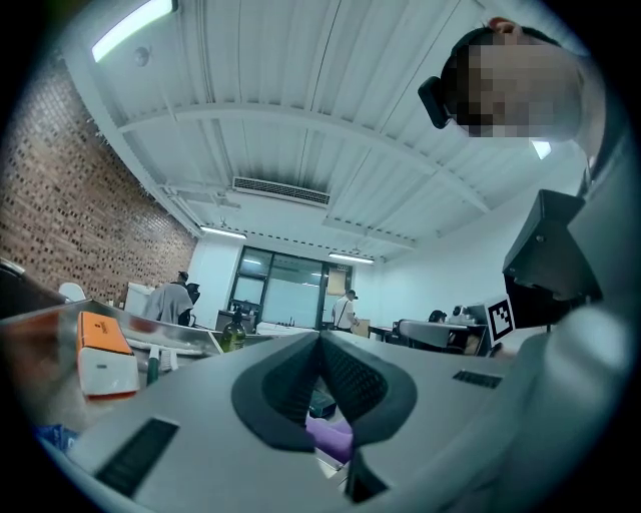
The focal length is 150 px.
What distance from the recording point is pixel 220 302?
4713 millimetres

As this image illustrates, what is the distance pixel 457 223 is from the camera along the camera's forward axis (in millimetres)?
3015

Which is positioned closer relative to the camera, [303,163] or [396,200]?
[303,163]

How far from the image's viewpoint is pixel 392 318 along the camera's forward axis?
4.648 m

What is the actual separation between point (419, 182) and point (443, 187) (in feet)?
1.729

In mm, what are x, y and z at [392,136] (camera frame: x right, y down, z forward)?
(970, -1621, 1700)

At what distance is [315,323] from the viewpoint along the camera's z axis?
17.845 ft

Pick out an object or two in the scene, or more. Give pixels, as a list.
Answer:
- purple cloth (331, 438)

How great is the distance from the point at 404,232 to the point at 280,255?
14.451 ft

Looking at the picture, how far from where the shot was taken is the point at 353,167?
233.8cm

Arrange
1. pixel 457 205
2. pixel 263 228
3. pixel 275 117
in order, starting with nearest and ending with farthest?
pixel 275 117
pixel 457 205
pixel 263 228

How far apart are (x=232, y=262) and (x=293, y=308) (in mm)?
2892

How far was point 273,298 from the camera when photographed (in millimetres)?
5376

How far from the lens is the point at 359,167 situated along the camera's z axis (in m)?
2.304

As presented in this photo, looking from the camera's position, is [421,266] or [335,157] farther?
[421,266]

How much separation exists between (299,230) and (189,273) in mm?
4580

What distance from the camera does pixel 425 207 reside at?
292.0cm

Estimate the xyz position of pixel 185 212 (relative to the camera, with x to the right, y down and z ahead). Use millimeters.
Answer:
(-4386, -1257, 3761)
